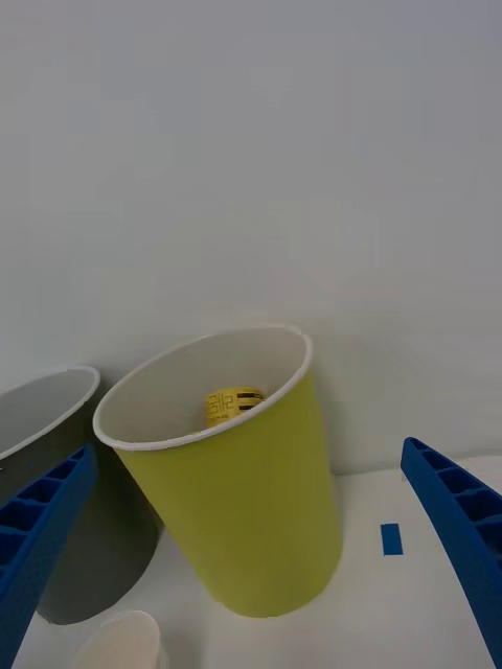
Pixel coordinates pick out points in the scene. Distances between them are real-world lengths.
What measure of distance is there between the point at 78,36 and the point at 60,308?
11.35 inches

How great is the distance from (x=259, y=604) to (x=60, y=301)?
1.305ft

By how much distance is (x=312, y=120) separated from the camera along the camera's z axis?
0.38m

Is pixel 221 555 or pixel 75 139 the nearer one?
pixel 221 555

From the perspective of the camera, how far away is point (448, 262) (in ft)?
1.33

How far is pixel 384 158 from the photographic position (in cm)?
38.3

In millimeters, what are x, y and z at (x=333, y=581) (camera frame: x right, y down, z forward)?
(81, 238, 393)

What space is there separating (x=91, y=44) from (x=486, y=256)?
0.44 m

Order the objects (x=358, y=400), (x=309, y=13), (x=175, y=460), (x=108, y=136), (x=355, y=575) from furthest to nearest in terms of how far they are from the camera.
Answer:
(x=358, y=400)
(x=108, y=136)
(x=355, y=575)
(x=309, y=13)
(x=175, y=460)

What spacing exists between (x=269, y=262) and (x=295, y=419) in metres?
0.18

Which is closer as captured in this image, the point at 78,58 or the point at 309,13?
the point at 309,13

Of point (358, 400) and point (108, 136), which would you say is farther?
point (358, 400)

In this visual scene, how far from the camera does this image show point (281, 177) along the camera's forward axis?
15.96 inches

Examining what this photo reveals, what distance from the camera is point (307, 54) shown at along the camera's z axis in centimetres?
36.3

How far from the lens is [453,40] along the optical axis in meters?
0.34

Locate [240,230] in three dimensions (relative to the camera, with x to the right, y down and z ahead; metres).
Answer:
(-0.010, -0.111, 0.434)

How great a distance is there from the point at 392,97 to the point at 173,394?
366 mm

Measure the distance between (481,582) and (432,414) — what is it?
417mm

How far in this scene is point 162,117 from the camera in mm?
409

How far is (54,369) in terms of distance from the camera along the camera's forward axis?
536mm

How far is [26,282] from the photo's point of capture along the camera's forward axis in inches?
19.61

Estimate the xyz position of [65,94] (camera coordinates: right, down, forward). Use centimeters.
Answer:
(-18.9, -24.7, 41.7)

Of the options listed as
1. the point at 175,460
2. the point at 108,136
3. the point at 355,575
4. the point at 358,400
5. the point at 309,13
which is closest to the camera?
the point at 175,460
